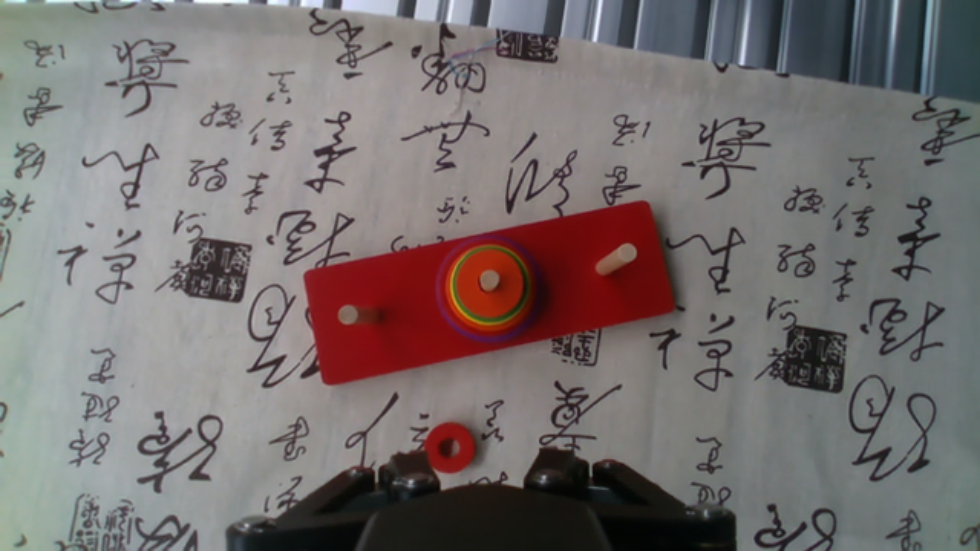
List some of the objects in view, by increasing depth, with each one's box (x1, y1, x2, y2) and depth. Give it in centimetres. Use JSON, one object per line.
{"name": "colorful stacked rings", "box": [436, 237, 537, 343], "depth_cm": 30.2}
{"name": "red wooden peg board", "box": [305, 202, 675, 384], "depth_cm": 34.0}
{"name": "small red ring", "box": [424, 422, 475, 473], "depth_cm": 34.2}

